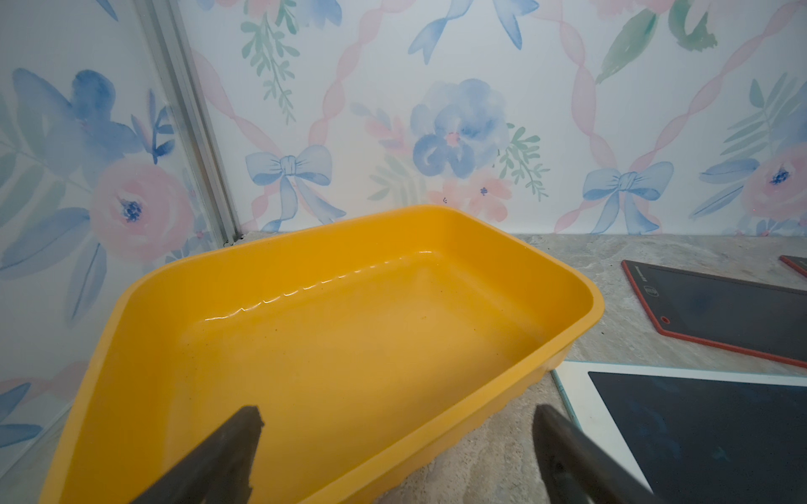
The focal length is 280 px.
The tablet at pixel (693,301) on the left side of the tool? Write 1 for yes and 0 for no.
0
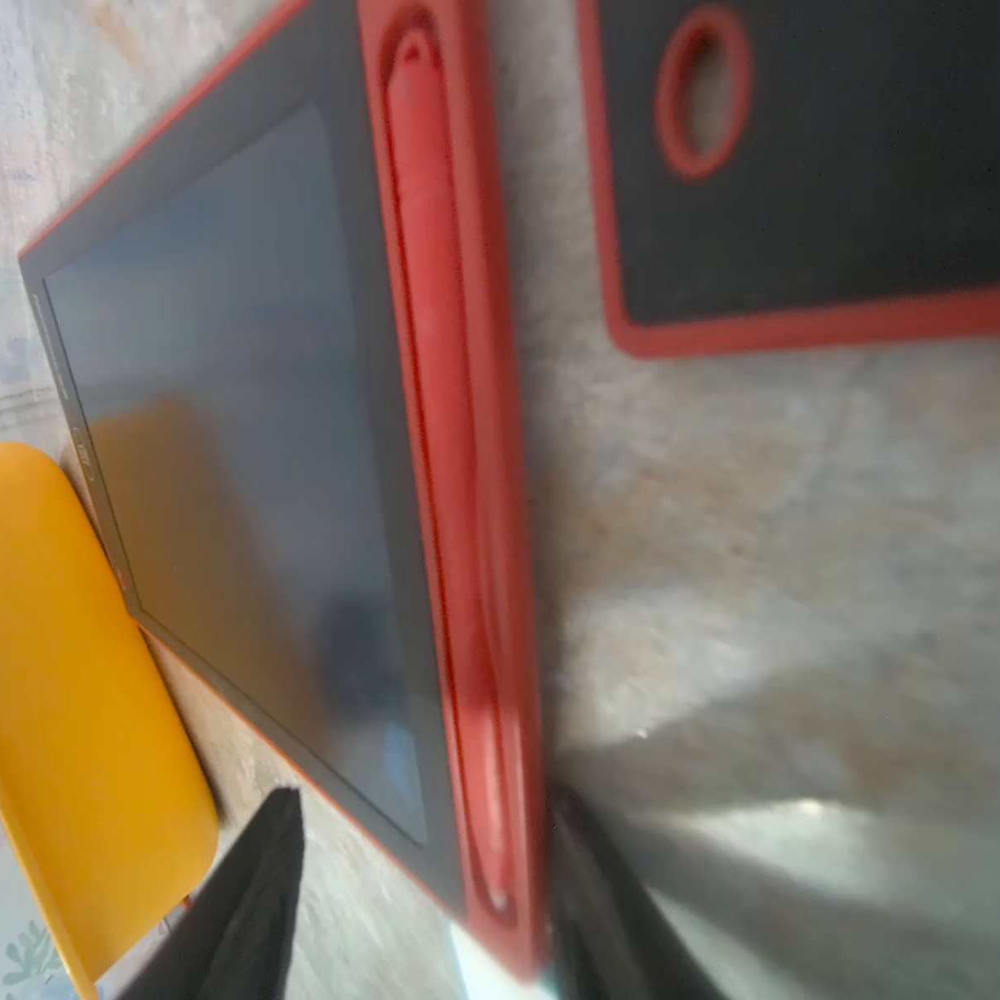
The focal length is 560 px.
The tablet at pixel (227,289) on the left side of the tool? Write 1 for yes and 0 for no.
1
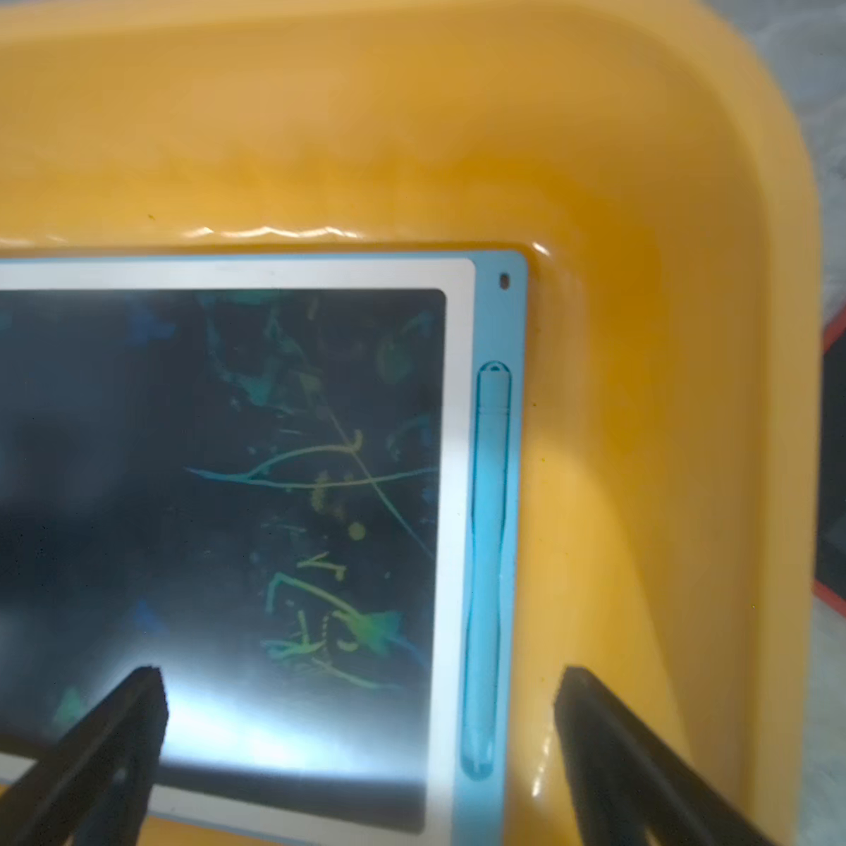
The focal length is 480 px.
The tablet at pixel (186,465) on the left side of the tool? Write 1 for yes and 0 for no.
1
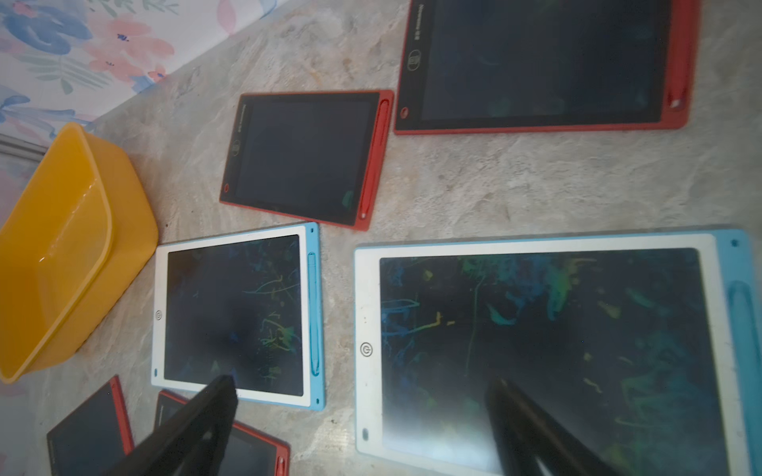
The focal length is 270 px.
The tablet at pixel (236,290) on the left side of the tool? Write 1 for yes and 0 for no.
1
